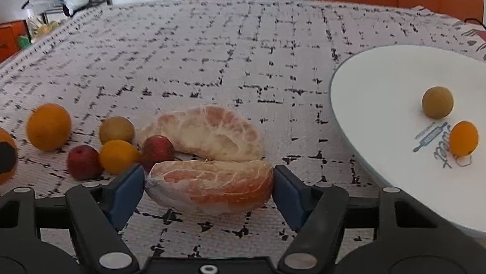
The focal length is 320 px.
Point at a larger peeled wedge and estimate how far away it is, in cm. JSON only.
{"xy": [206, 132], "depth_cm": 21.2}
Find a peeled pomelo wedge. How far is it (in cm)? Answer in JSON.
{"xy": [211, 183], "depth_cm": 12.1}
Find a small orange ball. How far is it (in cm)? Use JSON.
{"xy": [464, 139], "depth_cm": 16.3}
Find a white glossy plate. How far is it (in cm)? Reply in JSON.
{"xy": [369, 94], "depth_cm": 21.9}
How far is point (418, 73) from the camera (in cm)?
23.1
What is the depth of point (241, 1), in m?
0.502
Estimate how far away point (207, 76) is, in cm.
29.5
